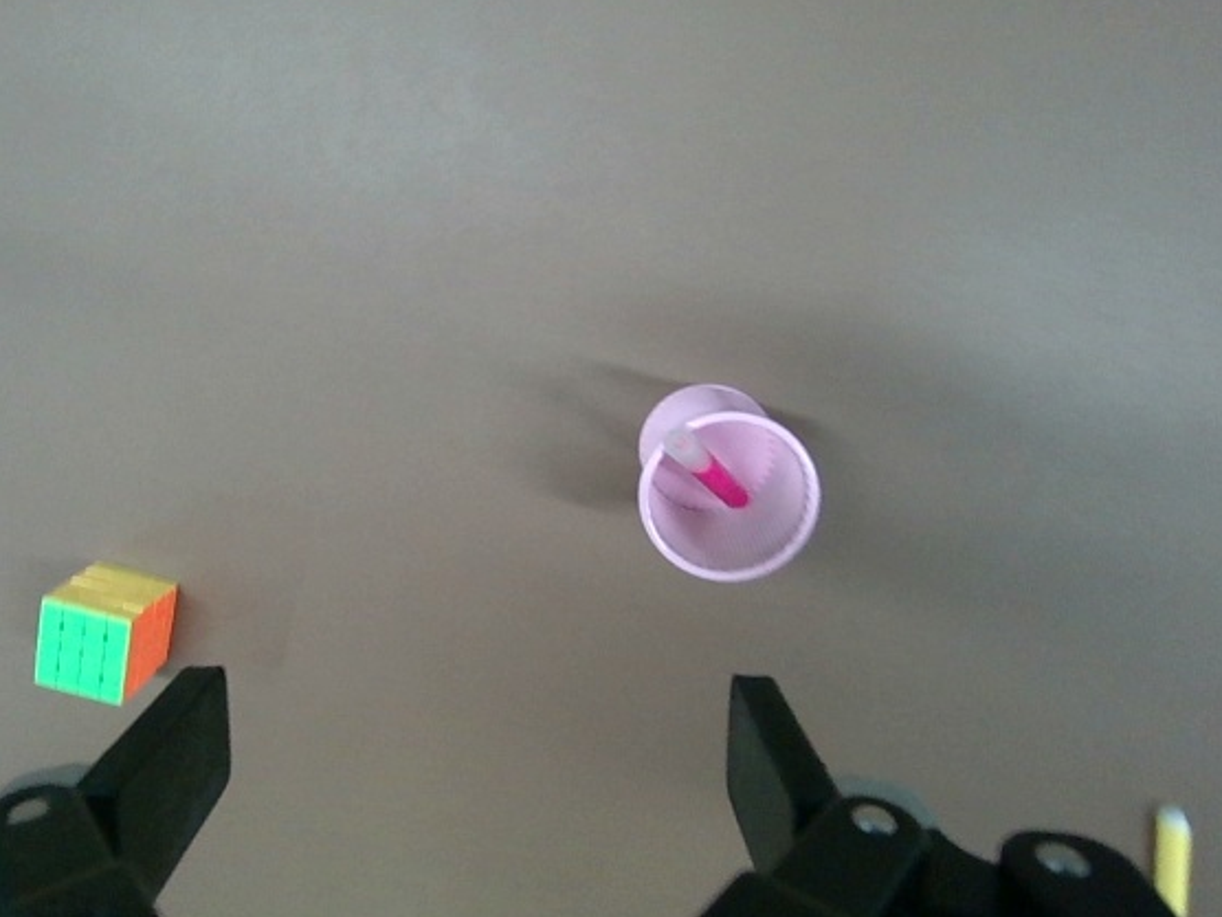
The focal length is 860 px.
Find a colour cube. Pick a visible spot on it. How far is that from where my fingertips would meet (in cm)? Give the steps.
Where the fingertips would meet: pixel (477, 725), depth ≈ 16.4 cm
Colour cube: pixel (108, 623), depth ≈ 52.2 cm
Ahead = object depth - fingertip depth = 52.2 - 16.4 = 35.8 cm
Right of the fingertips ≈ -25.0 cm
Down from the fingertips ≈ 7.4 cm
Distance = √(ahead² + right² + down²) = √(35.8² + (-25.0)² + 7.4²) = 44.3 cm
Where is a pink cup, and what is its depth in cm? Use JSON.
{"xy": [717, 542], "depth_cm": 48.4}
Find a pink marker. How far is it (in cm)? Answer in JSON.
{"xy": [684, 447], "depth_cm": 41.9}
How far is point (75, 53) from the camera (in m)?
0.51
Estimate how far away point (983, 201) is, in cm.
48.1
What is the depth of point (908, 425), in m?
0.51
